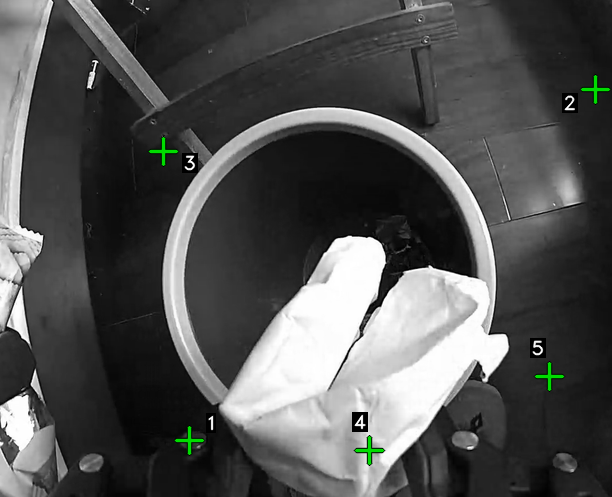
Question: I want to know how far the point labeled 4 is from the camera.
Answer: 65 millimetres

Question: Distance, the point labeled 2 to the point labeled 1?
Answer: 613 millimetres

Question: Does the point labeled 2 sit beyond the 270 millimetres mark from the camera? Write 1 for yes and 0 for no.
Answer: 1

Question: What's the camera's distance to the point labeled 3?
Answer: 591 millimetres

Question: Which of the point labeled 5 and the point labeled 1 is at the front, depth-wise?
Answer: The point labeled 1

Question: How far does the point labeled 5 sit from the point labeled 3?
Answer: 717 millimetres

